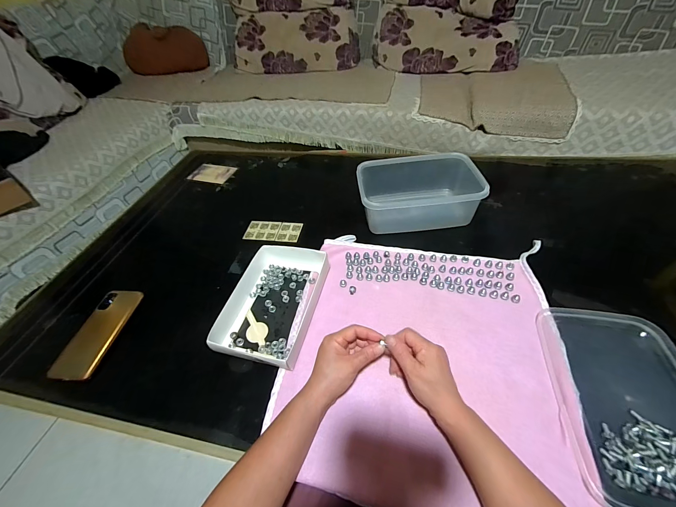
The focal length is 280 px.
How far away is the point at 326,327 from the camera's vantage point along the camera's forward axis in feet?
1.532

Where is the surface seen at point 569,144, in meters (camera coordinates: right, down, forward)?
(0.911, -0.428, 1.122)

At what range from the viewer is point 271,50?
4.826 ft

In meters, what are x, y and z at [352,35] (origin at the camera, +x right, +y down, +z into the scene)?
(0.073, -1.138, 1.485)

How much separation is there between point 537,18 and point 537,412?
77.20 inches

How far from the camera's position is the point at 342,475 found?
332 millimetres

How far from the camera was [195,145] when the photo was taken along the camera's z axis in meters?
1.425

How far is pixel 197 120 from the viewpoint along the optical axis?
51.54 inches

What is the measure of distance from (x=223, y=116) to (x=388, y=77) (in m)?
0.817

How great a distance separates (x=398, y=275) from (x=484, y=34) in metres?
1.474

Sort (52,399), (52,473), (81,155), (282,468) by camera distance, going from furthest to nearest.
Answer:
(81,155) > (52,473) > (52,399) > (282,468)

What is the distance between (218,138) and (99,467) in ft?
4.241

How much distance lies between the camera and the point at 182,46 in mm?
1536

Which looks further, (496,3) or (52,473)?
(496,3)

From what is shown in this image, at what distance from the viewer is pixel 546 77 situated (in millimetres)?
1257

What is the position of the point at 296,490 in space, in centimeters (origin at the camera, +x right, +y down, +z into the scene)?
(-5.5, 31.2, 37.5)

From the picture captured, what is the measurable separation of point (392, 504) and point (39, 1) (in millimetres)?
2085

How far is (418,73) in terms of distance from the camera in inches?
55.92

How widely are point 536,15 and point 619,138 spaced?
0.870 meters

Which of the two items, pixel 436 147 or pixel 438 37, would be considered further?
pixel 438 37

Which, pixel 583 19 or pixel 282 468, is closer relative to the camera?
pixel 282 468

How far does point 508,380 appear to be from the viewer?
1.255 ft

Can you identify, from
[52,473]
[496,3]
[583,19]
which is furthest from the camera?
[583,19]
